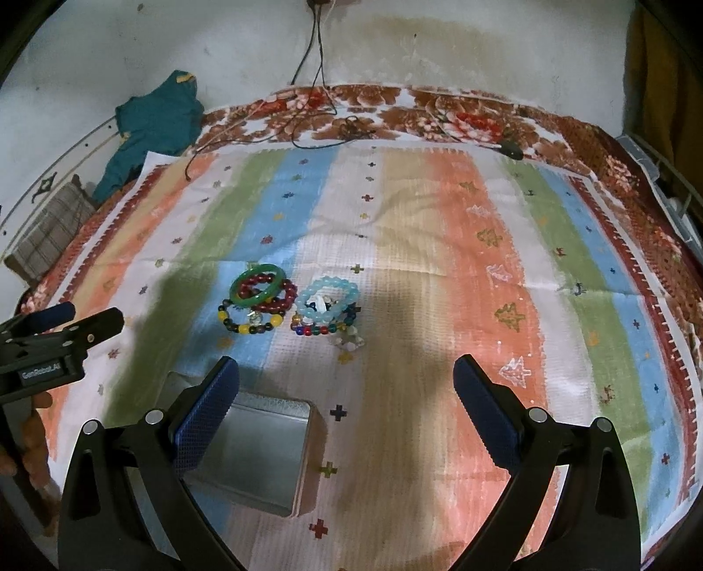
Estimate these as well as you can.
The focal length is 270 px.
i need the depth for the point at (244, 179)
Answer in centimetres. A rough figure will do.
Approx. 51 centimetres.

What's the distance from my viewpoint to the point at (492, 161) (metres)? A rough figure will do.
Approx. 0.51 metres.

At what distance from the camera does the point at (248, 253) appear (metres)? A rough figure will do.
Approx. 0.37 metres.

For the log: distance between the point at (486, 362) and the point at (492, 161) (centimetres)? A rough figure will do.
Approx. 49 centimetres.

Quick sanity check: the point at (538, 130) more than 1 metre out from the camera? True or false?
False.

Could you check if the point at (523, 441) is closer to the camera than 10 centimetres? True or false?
True.

